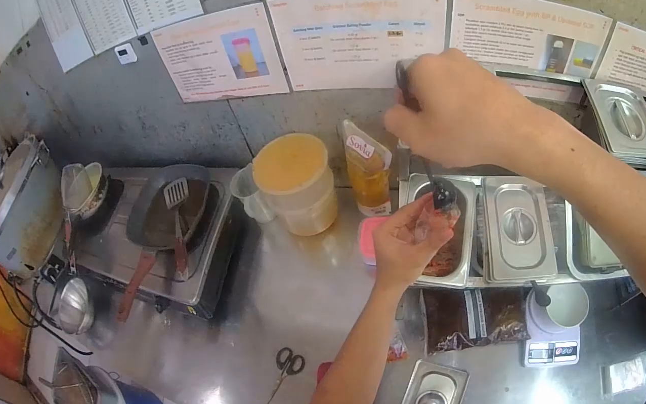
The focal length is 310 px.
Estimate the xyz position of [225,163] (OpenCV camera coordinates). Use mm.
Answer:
(-272, -101, 831)

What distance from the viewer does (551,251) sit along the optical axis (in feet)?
1.235

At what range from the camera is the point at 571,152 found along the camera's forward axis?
0.431 ft

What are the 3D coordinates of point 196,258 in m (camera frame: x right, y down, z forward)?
(-0.292, 0.127, 0.662)

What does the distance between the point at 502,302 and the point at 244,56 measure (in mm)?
719

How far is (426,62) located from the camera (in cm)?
17.7

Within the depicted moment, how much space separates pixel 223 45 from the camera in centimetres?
52.9

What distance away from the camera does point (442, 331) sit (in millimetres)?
553

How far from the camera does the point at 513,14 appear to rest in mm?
358

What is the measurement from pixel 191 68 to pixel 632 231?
2.427 feet

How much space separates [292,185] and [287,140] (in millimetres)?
109

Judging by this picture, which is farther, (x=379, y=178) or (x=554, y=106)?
(x=379, y=178)

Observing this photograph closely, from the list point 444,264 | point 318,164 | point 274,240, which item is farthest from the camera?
point 274,240

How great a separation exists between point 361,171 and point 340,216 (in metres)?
0.210

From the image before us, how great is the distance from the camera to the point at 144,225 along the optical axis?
0.700 meters

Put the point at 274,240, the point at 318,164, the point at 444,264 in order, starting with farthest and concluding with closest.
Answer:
the point at 274,240
the point at 318,164
the point at 444,264

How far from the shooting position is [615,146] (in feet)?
1.098

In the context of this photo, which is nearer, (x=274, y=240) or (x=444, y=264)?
(x=444, y=264)

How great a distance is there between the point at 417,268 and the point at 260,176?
0.408 m

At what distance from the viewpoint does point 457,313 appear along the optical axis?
21.83 inches

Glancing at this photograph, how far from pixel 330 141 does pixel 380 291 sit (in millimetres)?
428

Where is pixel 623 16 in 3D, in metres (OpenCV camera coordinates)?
(0.479, -0.314, 0.259)
